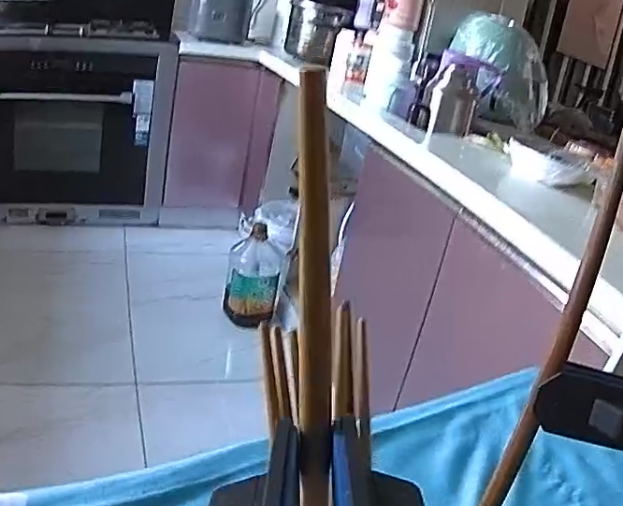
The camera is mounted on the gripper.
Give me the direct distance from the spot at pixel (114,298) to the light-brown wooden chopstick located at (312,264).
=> 1.88 m
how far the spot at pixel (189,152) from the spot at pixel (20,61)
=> 0.79 m
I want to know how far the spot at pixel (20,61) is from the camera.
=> 1.89 m
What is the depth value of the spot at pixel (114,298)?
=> 1.86 m
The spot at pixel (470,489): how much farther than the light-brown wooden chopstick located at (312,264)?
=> 0.30 m
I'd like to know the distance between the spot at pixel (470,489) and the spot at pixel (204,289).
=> 1.69 m
